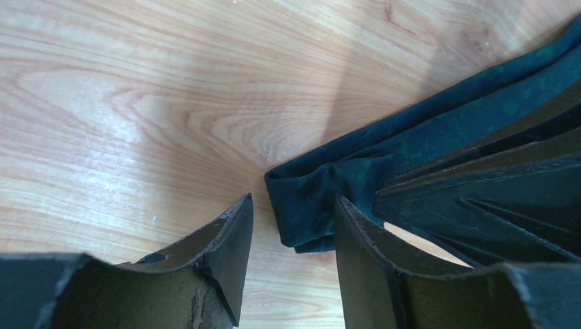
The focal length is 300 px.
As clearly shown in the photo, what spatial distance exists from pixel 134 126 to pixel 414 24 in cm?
16.0

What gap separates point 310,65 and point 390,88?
0.053 metres

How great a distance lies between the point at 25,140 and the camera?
0.115 m

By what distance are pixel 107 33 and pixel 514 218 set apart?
173 millimetres

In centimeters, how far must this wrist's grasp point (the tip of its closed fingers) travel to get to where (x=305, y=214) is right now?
1.1

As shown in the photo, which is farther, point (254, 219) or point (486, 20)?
point (486, 20)

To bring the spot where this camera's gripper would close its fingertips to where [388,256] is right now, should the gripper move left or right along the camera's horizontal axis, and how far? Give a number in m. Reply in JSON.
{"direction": "right", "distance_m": 0.026}

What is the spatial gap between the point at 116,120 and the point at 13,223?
0.187ft

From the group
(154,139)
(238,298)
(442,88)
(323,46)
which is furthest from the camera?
(442,88)

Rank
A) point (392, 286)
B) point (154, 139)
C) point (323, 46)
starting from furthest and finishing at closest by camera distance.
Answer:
point (323, 46), point (154, 139), point (392, 286)

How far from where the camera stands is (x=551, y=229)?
10.3 centimetres

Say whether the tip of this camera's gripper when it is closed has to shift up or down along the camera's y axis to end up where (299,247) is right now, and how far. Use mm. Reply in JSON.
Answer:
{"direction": "down", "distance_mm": 27}

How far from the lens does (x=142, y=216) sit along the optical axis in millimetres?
136

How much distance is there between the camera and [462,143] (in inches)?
7.04

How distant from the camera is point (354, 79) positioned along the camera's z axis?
163mm

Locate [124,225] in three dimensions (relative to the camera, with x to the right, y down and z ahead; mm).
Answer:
(-78, 27, 134)

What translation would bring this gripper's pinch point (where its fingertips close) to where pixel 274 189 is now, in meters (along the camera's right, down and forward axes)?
(-0.009, -0.006, 0.001)

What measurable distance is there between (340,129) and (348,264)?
0.266 ft

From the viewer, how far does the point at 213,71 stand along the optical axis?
0.136m

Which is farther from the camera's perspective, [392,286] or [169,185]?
[169,185]

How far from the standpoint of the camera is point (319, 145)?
16.3 cm

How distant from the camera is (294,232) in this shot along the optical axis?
155mm

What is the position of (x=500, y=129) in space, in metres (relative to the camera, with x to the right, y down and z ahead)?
(0.086, -0.016, 0.123)

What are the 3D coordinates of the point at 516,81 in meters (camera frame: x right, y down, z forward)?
(0.149, -0.058, 0.197)

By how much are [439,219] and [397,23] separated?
113 millimetres

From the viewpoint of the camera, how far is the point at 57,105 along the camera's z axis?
0.117 metres

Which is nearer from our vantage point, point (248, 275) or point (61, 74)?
point (61, 74)
